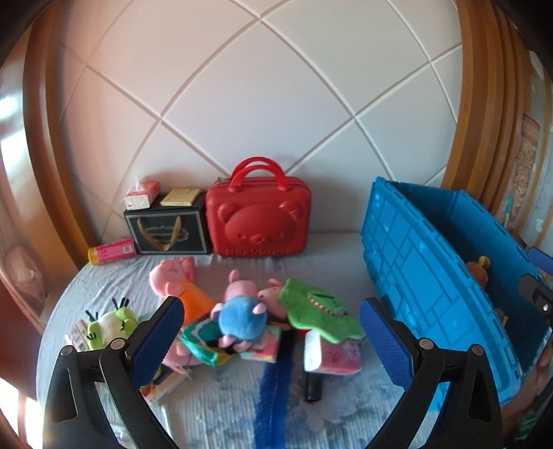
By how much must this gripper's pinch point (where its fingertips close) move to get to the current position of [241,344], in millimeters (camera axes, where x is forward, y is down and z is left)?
(243, 176, 61)

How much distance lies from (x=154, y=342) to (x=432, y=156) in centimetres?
97.5

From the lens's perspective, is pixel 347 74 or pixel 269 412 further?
pixel 347 74

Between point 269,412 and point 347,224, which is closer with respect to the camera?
point 269,412

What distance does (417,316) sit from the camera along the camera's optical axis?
1.054ft

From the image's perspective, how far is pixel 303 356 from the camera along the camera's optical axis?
0.427 m

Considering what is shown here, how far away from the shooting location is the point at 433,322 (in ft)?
0.898

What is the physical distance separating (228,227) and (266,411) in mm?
464

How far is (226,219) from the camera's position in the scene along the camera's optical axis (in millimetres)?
565

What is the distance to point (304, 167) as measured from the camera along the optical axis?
2.175 ft

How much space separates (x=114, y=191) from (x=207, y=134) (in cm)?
43.4

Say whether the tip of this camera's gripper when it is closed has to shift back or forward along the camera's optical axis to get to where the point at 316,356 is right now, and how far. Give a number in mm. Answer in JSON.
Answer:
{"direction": "forward", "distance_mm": 226}

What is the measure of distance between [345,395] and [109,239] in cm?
105.0

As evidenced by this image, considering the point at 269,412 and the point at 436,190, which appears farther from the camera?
the point at 436,190

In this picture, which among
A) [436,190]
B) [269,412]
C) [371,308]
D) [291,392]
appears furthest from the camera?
[436,190]

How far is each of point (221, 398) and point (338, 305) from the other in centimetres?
34.2

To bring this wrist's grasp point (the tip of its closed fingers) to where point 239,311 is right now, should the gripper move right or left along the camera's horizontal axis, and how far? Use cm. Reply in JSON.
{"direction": "left", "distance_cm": 6.3}

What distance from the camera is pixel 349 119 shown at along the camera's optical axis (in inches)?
22.33

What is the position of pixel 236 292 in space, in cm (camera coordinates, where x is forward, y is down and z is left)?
(46.3, 12.6, 8.3)

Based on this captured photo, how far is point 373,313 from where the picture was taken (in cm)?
9.4

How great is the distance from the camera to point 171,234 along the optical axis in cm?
62.4

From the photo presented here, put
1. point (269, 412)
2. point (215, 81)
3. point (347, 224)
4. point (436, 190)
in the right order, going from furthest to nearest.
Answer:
point (347, 224), point (436, 190), point (215, 81), point (269, 412)

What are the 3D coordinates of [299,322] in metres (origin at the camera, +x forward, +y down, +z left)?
(0.385, 0.166, -0.052)

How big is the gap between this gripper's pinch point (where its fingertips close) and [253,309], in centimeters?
26.8

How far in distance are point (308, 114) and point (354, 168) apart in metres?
0.248

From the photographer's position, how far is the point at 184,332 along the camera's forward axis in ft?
1.185

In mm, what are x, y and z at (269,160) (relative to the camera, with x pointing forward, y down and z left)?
(582, -218, 9)
